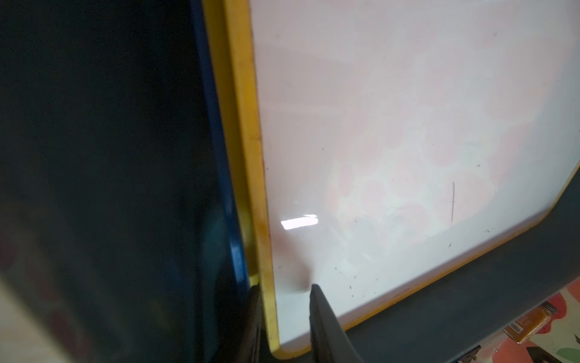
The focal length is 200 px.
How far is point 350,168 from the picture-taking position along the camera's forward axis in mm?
78

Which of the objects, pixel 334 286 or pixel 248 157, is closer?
pixel 248 157

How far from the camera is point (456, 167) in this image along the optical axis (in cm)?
9.7

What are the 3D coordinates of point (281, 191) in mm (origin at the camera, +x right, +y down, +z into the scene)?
(-2, 5, 76)

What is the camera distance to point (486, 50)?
0.244ft

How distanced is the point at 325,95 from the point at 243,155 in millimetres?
31

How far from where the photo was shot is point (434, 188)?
3.83 inches

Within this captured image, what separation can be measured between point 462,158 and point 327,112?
2.99 inches

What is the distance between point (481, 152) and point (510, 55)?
3.9cm

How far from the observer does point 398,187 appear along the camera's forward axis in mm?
90

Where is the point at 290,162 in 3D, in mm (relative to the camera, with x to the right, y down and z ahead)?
(1, -5, 71)

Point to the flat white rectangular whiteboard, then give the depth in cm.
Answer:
[391, 141], 7.8 cm

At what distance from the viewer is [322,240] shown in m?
0.094

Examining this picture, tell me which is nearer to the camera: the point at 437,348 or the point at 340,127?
the point at 340,127

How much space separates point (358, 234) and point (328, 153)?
4.6 centimetres

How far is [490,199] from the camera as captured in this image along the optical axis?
4.70 inches

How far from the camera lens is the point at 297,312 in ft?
0.357
